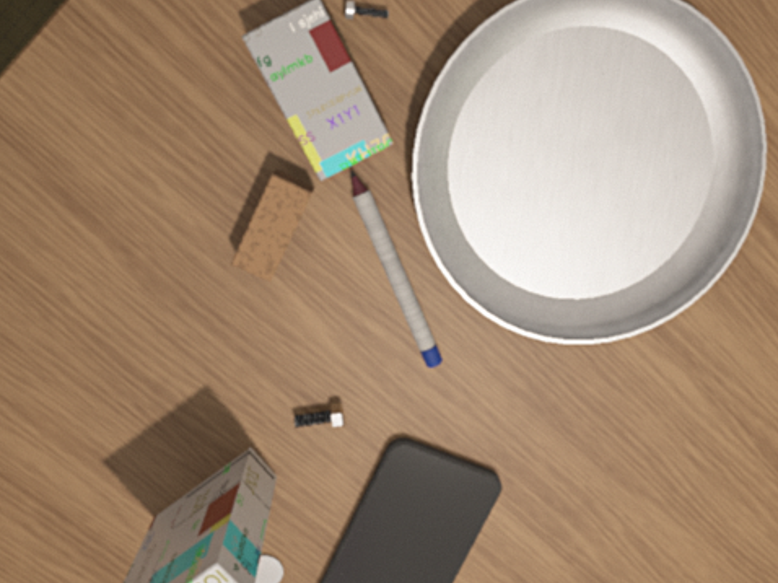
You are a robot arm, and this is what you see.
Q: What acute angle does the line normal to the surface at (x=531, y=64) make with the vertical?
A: 0 degrees
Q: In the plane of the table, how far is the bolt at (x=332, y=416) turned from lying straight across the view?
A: 7 degrees
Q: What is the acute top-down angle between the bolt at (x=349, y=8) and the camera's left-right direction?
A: 6 degrees
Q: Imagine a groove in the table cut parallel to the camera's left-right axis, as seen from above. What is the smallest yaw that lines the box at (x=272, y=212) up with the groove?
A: 64 degrees
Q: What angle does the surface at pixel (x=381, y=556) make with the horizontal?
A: 0 degrees
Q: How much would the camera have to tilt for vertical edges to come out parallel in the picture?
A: 74 degrees
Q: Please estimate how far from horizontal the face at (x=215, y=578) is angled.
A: 2 degrees
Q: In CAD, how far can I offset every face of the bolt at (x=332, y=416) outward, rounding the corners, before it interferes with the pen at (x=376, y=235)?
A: 0.053m
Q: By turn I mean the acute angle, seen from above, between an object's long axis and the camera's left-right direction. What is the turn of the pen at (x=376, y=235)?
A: 67 degrees
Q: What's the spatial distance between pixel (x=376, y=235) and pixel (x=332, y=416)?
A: 0.105m
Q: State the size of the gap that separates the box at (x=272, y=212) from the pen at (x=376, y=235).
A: 0.019m
